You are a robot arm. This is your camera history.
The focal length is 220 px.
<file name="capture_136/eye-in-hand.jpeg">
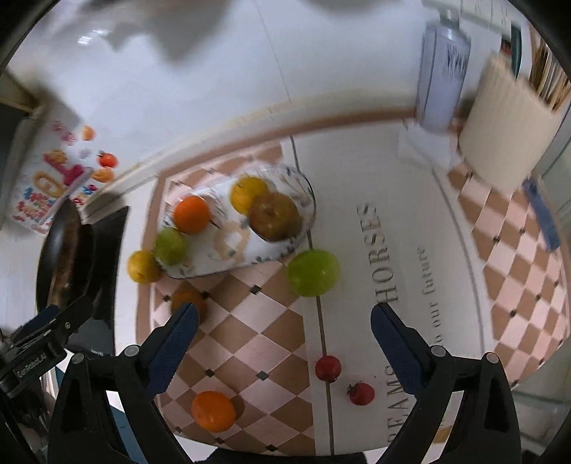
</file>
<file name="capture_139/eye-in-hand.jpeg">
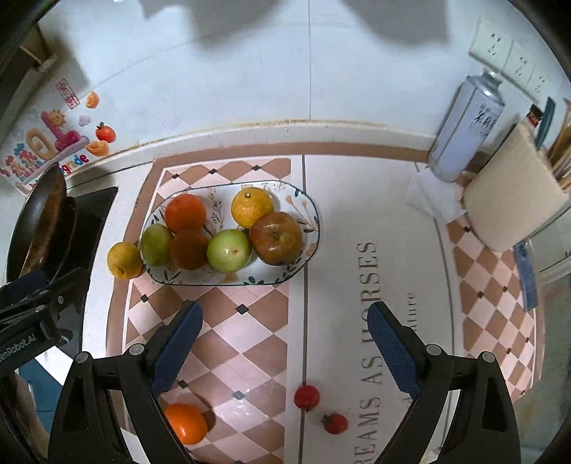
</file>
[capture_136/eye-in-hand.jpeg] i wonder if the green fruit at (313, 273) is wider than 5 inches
No.
